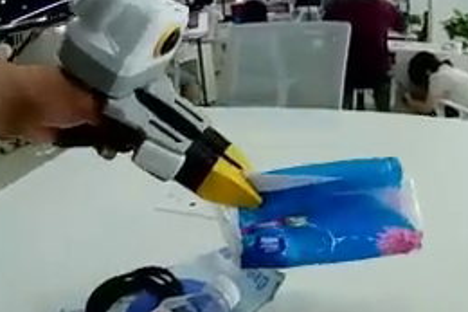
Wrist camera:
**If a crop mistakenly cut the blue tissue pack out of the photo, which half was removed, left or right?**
right

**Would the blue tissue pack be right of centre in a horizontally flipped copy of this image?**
no

